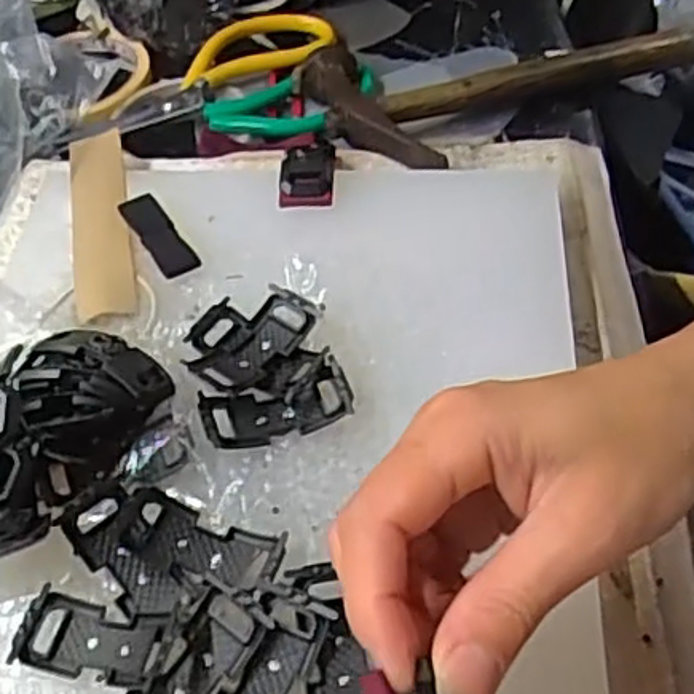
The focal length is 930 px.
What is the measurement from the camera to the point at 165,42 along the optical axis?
1.961 feet

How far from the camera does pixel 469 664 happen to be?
228mm

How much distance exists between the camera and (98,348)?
1.189ft

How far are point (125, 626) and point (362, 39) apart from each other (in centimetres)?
41.9

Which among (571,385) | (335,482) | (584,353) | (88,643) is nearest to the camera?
(571,385)

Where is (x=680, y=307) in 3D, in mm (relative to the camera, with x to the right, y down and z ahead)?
(189, -23, 530)

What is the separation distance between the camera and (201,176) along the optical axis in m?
0.471

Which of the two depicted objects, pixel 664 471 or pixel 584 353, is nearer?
pixel 664 471

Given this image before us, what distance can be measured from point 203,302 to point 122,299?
0.039m

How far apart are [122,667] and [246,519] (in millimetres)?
66

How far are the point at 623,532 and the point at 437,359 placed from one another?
163mm

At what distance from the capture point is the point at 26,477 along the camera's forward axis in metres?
0.340

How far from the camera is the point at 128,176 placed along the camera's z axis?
470mm

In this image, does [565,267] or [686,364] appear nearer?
[686,364]

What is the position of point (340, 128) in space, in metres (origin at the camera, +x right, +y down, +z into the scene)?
(-0.004, -0.120, 0.505)

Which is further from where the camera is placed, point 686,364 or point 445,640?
point 686,364

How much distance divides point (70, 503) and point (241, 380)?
83 millimetres

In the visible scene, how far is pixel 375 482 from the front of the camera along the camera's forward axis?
0.235 meters

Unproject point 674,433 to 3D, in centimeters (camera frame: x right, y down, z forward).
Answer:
(8.5, 2.2, 24.5)

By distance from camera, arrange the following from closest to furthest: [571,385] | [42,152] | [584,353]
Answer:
[571,385] < [584,353] < [42,152]

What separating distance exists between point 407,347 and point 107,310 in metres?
0.134

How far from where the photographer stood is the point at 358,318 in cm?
40.0

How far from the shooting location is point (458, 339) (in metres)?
0.396
